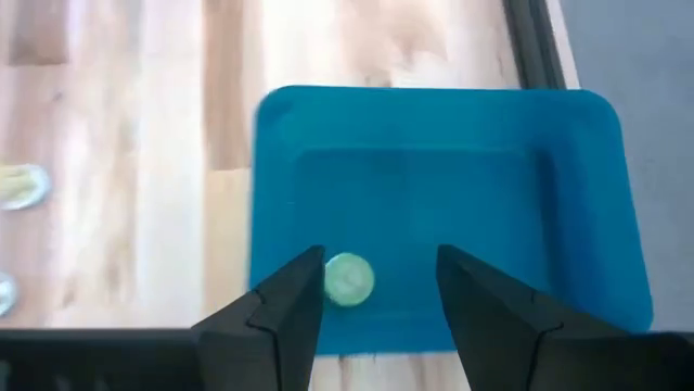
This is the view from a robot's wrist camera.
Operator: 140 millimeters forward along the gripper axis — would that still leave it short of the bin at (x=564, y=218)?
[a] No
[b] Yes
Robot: a
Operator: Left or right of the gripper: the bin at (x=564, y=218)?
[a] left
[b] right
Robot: b
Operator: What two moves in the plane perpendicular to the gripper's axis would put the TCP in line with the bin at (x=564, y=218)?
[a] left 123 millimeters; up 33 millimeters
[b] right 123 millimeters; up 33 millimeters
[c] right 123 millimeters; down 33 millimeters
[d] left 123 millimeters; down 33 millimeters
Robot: c
